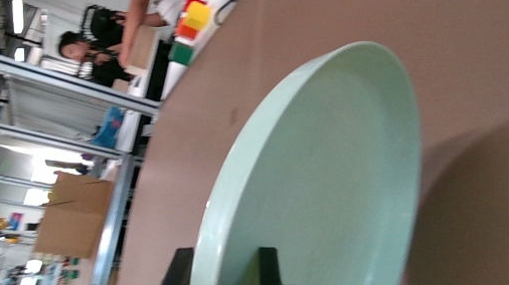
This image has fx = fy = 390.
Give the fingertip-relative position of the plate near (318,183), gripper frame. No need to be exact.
4 cm right / 3 cm up / 2 cm forward
